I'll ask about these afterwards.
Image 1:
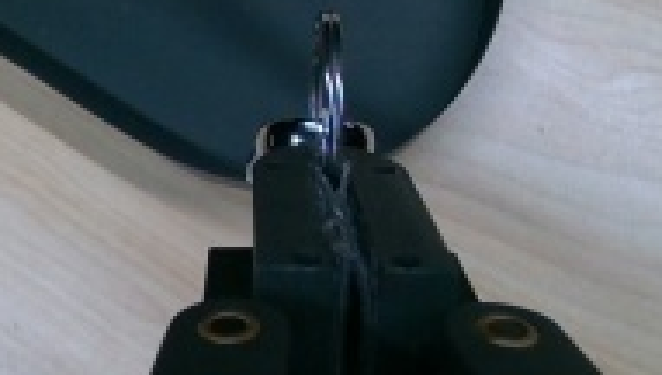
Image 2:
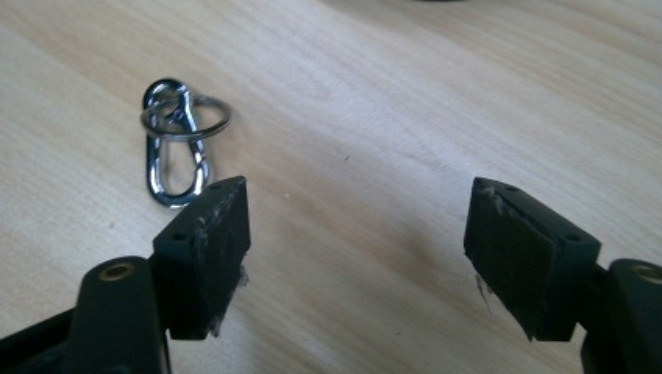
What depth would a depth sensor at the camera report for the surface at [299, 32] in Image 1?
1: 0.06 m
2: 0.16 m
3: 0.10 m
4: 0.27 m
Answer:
4: 0.27 m
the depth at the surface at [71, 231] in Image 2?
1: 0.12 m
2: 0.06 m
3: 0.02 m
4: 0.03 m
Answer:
1: 0.12 m
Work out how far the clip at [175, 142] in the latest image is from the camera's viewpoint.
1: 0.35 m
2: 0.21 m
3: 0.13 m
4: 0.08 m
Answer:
3: 0.13 m
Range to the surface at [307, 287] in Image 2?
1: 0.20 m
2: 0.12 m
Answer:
2: 0.12 m
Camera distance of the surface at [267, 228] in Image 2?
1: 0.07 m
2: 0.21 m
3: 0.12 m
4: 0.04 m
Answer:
3: 0.12 m
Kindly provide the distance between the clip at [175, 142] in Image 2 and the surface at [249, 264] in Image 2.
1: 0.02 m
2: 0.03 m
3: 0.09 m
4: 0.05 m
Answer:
4: 0.05 m
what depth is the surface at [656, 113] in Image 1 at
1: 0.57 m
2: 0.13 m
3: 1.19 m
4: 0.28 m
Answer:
4: 0.28 m
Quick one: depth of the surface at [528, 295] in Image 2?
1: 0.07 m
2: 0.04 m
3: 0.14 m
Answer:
1: 0.07 m
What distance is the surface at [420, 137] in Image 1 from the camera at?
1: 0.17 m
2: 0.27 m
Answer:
2: 0.27 m
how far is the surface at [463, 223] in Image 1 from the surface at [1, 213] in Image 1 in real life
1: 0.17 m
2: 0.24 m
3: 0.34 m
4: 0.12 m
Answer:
1: 0.17 m
